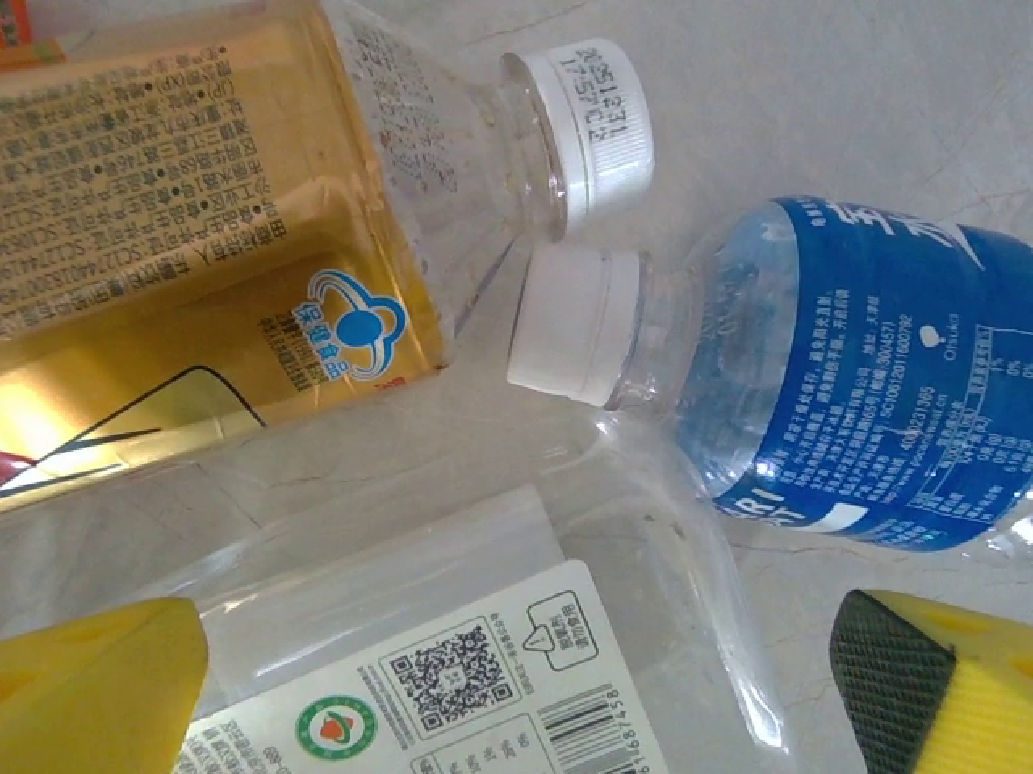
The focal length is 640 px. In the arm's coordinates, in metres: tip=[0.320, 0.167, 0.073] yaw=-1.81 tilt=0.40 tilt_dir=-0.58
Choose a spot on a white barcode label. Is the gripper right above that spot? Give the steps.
White barcode label: pixel (468, 678)
Spot straight below the gripper: (511, 604)
Offset right in the image ≈ -0.006 m
Offset up in the image ≈ -0.013 m
Image right, in the arm's axes = (cos(yaw), sin(yaw)) = (cos(-1.81), sin(-1.81)) = (-0.237, -0.972)
Image up, in the arm's axes = (-sin(yaw), cos(yaw)) = (0.972, -0.237)
Move = offset right · image right + offset up · image up = -0.006 · (-0.237, -0.972) + (-0.013) · (0.972, -0.237) = (-0.011, 0.009) m
Goal = tip + move = (0.320, 0.167) + (-0.011, 0.009) = (0.309, 0.176) m
Distance to move = √((-0.011)² + 0.009²) = 0.014 m
Lined up (within 0.02 m)? 0.014 < 0.02, so yes
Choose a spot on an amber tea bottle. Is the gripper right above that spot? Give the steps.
Amber tea bottle: pixel (242, 242)
Spot straight below the gripper: (511, 604)
Offset right in the image ≈ -0.034 m
Offset up in the image ≈ 0.055 m
Image right, in the arm's axes = (cos(yaw), sin(yaw)) = (cos(-1.81), sin(-1.81)) = (-0.237, -0.972)
Image up, in the arm's axes = (-sin(yaw), cos(yaw)) = (0.972, -0.237)
Move = offset right · image right + offset up · image up = -0.034 · (-0.237, -0.972) + 0.055 · (0.972, -0.237) = (0.062, 0.020) m
Goal = tip + move = (0.320, 0.167) + (0.062, 0.020) = (0.382, 0.187) m
Distance to move = √(0.062² + 0.020²) = 0.065 m
Lined up (within 0.02 m)? 0.065 ≥ 0.02, so no
